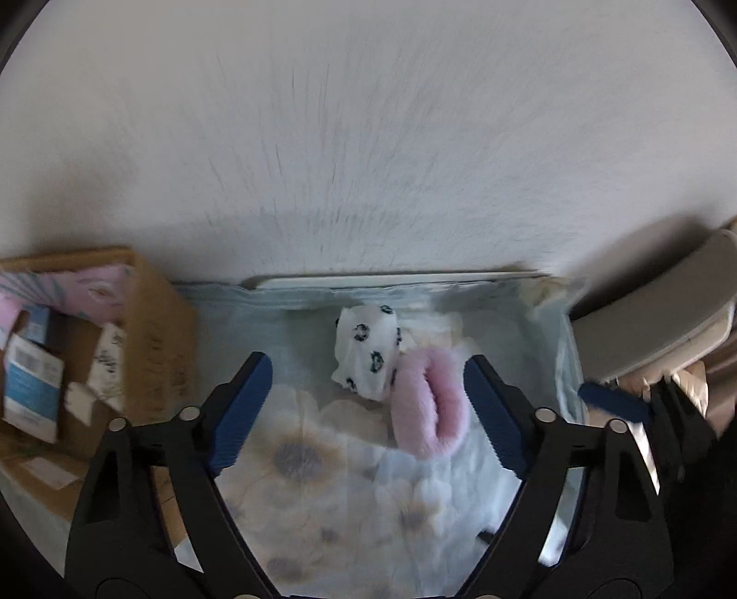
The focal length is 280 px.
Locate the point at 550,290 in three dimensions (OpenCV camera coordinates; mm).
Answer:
(176, -9, 230)

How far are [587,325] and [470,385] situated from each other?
0.439 meters

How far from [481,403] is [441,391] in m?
0.084

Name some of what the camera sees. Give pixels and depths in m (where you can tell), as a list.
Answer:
- cardboard box (152, 332)
- fluffy pink sock (430, 403): 0.168 m
- pale blue flowered cloth (299, 484): 0.181 m
- white wall (368, 138)

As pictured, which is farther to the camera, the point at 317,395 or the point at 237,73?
the point at 317,395

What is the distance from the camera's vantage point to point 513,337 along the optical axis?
0.247 metres

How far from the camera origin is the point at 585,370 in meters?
0.361

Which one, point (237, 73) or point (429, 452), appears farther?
point (429, 452)

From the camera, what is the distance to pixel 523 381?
22.9 cm

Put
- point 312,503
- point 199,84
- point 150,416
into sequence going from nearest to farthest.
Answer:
point 199,84 < point 150,416 < point 312,503

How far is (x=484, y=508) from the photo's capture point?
0.613 feet

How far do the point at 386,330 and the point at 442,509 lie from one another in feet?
0.530

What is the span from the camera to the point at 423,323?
0.770ft

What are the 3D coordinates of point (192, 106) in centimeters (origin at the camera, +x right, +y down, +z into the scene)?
(-6.9, -7.7, 7.7)

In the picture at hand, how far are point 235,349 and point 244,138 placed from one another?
157 millimetres

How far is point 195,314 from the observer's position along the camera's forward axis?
0.655 ft

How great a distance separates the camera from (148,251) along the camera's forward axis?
0.494ft

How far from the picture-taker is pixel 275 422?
0.645 feet
